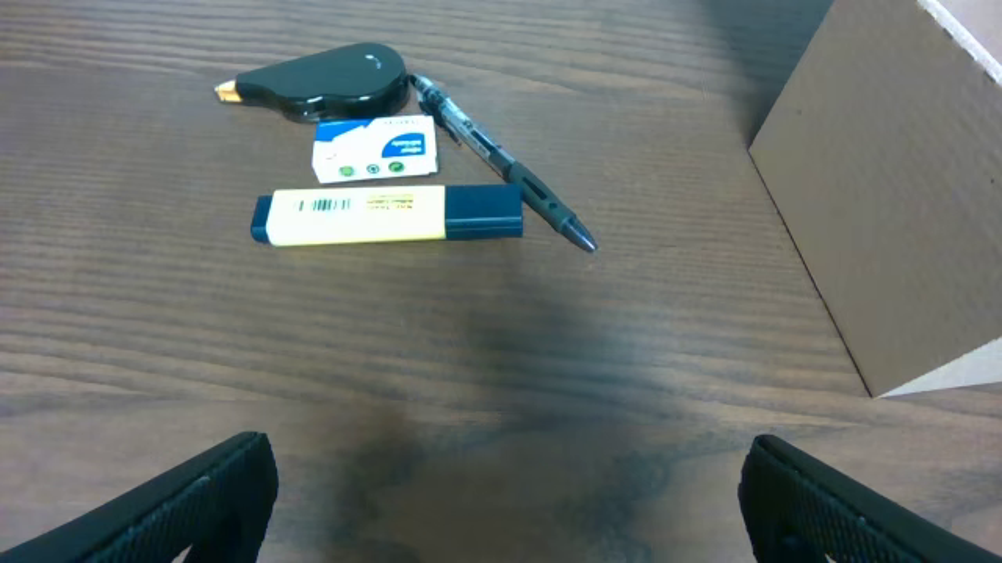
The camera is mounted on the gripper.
Prompt: If a pan meant to centre the black tape dispenser went the right way but far too far, which edge of the view would the black tape dispenser drift toward, left or right?
Response: Right.

Prompt: In photo terms, if a rope tied to the black tape dispenser is pulled leftwards, does the black tape dispenser move away from the centre or toward the centre?
Response: Away from the centre.

